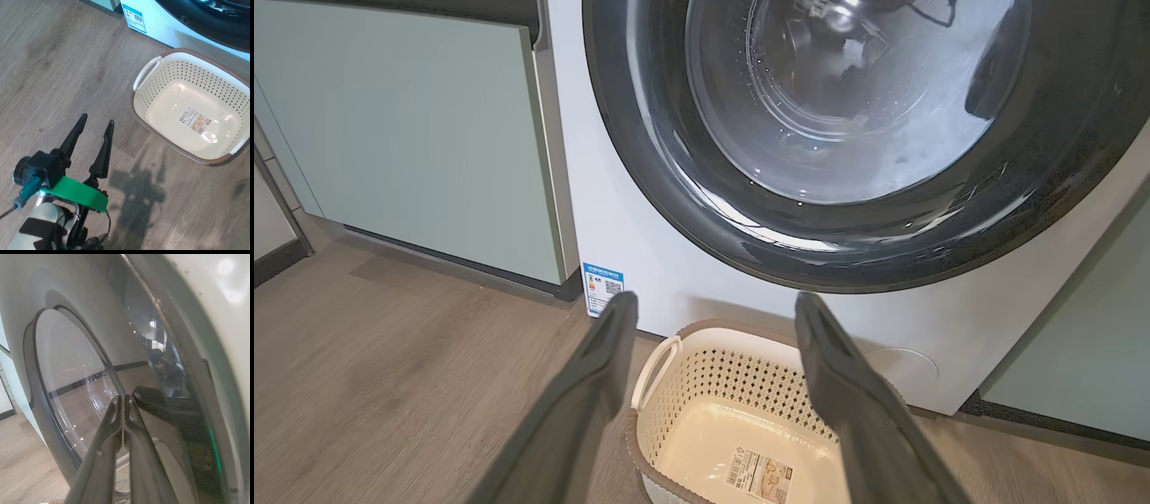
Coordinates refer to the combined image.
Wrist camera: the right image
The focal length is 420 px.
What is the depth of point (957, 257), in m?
0.404
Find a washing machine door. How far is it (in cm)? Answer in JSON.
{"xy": [1067, 162], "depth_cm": 33.0}
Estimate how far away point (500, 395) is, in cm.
60.1
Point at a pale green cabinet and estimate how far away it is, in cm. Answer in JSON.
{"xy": [390, 120], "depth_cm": 55.3}
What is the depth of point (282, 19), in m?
0.502
